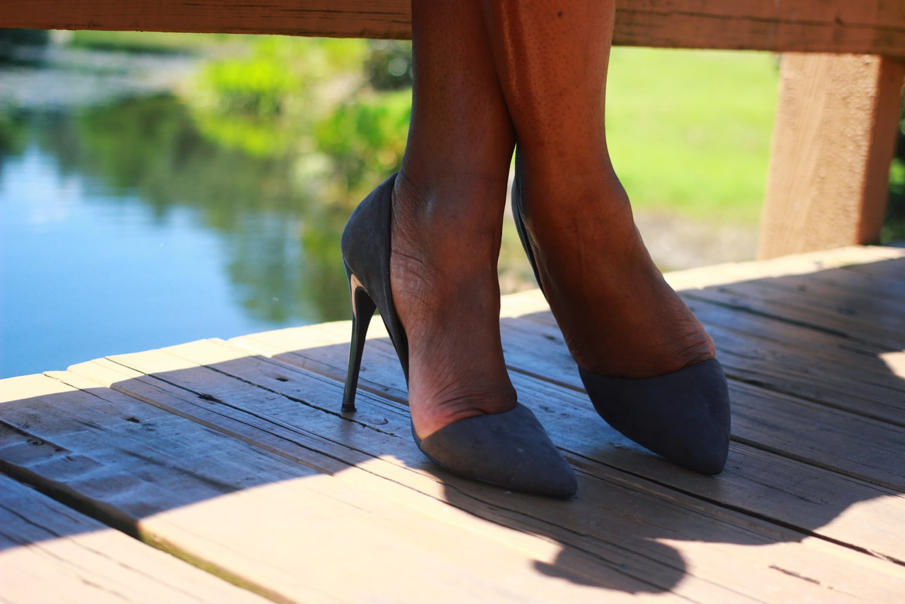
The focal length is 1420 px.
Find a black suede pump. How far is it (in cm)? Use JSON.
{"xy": [457, 441], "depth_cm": 97.5}
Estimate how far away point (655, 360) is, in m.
1.010
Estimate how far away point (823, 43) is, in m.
1.334
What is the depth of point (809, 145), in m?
1.437
